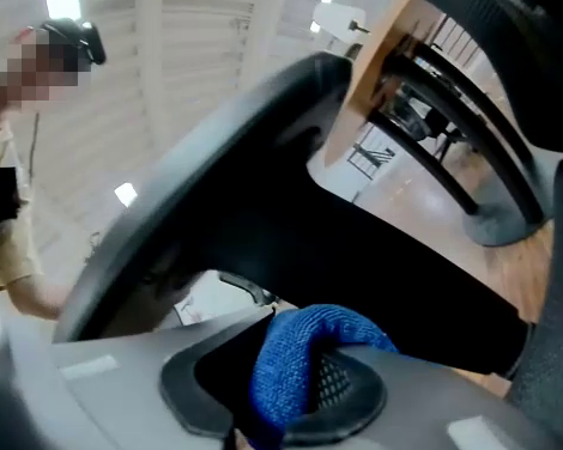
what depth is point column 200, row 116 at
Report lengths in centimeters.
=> 247.0 centimeters
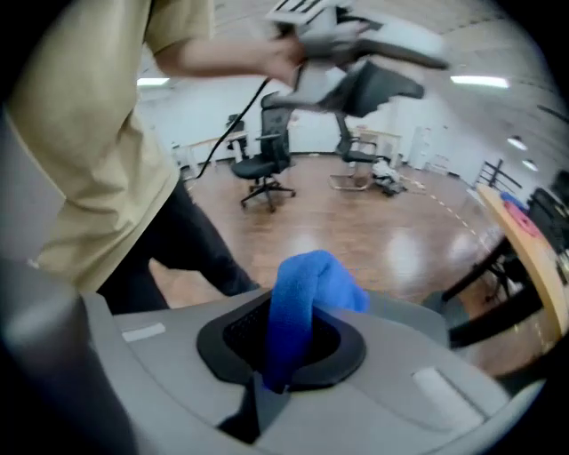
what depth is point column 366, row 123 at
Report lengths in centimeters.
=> 242.0 centimeters
